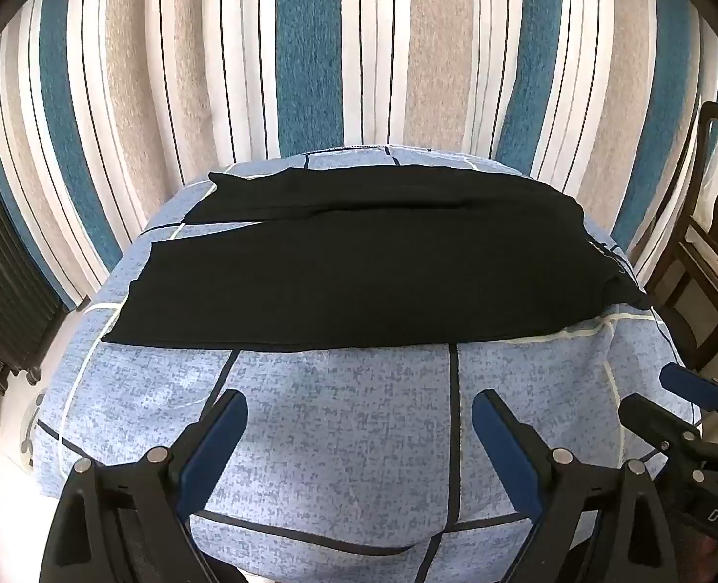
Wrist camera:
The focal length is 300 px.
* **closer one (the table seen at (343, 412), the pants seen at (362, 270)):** the table
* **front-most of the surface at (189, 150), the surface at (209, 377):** the surface at (209, 377)
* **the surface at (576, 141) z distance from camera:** 50.7 centimetres
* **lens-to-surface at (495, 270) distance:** 24.5 centimetres
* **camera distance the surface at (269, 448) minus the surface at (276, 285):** -9.4 centimetres
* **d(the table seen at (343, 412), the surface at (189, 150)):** 66.3 centimetres
